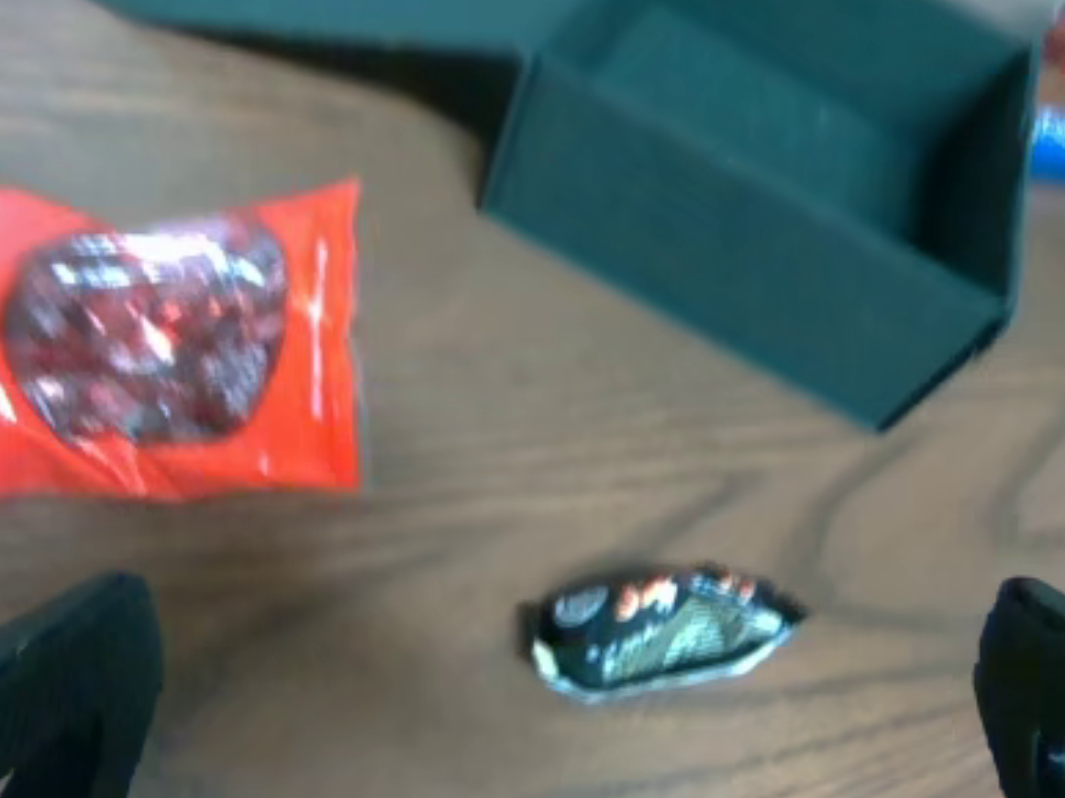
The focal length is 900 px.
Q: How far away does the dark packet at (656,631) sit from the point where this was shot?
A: ~25.1 cm
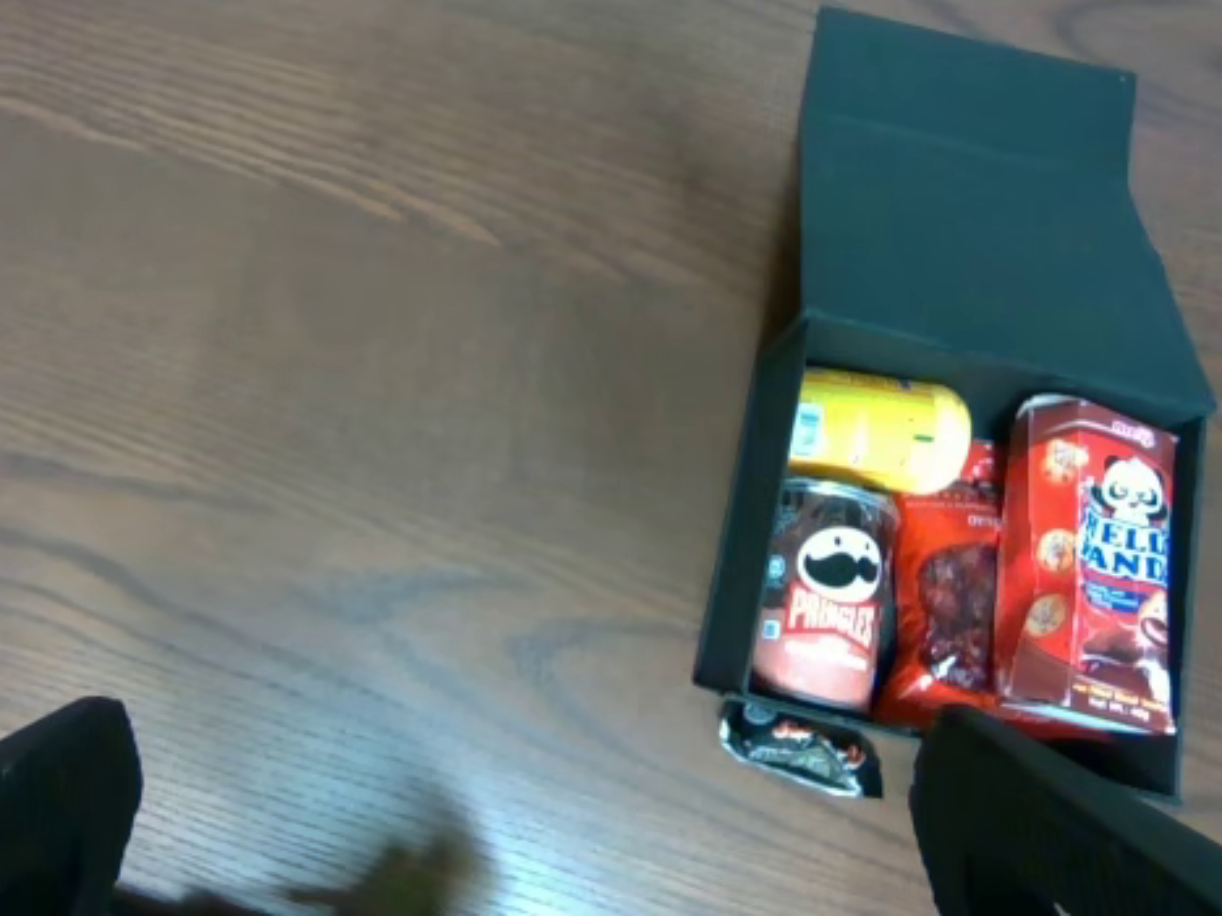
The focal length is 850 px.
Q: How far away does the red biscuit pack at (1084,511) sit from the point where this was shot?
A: ~37.9 cm
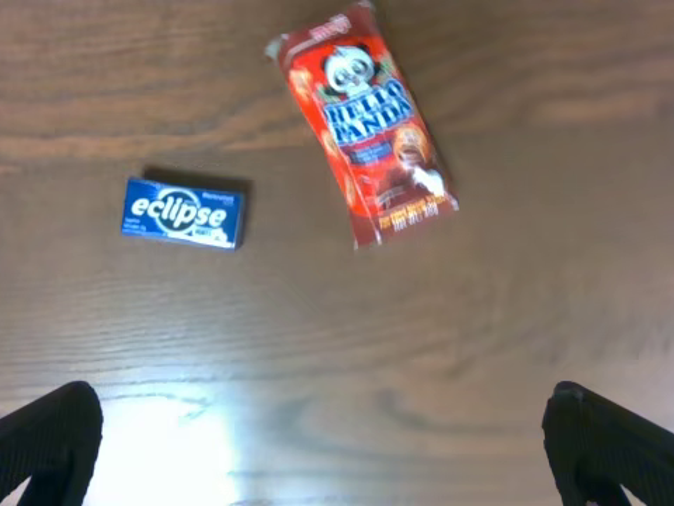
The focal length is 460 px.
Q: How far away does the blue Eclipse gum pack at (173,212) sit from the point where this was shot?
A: ~29.9 cm
